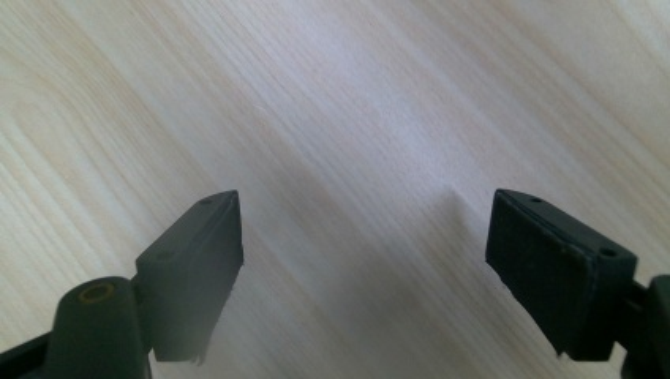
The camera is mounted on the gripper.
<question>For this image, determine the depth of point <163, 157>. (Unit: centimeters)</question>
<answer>Approx. 12.0 centimeters.</answer>
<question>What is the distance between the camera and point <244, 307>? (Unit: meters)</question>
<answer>Approx. 0.119 meters.</answer>
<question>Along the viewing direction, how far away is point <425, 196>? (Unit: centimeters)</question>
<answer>Approx. 11.9 centimeters.</answer>
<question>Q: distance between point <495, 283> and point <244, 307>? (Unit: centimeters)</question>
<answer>Approx. 8.7 centimeters.</answer>
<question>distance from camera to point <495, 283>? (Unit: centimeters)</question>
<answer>Approx. 11.8 centimeters.</answer>
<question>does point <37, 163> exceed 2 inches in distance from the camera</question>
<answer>Yep.</answer>
